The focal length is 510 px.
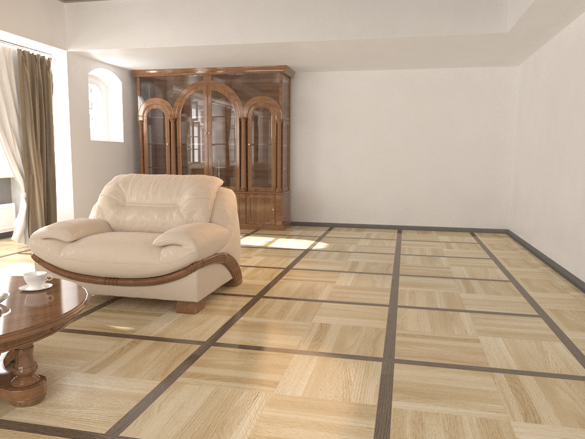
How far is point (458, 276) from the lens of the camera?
4.52m

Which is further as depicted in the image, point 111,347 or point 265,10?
point 265,10

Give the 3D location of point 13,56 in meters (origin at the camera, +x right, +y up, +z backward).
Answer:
(-3.05, 1.79, -5.55)

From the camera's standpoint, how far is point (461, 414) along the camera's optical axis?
2.09 meters

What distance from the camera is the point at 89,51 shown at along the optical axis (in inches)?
243

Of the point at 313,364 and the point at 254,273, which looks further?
the point at 254,273

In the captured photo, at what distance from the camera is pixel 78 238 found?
3.61m

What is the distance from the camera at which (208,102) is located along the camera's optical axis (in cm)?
732

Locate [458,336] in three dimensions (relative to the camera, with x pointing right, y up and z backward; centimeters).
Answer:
(98, -70, -300)

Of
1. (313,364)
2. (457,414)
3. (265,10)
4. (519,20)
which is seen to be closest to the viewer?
(457,414)

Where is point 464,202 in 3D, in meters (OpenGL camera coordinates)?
(2.46, 0.24, -7.25)

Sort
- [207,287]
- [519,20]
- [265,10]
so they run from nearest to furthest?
[207,287] < [519,20] < [265,10]

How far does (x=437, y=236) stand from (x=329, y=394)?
4918mm

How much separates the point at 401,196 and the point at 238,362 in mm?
5283

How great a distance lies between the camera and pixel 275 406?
215 cm

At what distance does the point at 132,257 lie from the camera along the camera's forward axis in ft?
11.2

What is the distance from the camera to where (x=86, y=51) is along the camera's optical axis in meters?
6.17

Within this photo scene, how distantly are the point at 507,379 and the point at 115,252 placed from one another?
2509 millimetres

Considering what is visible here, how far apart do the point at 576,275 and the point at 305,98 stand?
4.55 meters

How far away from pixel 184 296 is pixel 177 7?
150 inches

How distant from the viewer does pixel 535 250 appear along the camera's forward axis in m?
5.66

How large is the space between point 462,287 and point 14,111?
4972 millimetres

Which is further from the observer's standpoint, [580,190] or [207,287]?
[580,190]
